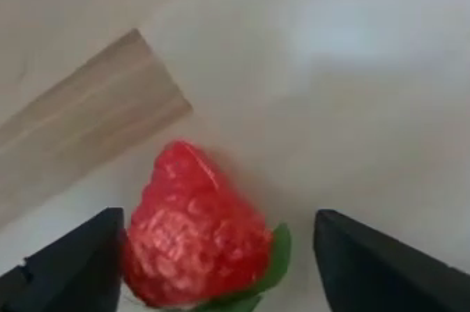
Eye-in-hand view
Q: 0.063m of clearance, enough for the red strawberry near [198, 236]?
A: yes
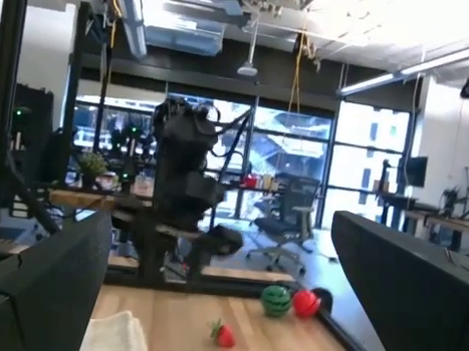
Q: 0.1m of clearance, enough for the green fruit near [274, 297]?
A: yes
